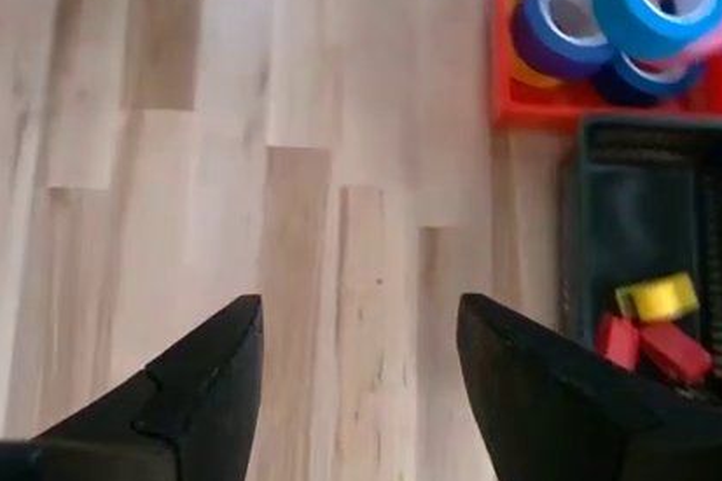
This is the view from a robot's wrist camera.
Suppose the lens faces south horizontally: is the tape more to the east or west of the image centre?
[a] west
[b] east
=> a
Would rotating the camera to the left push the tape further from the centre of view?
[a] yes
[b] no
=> a
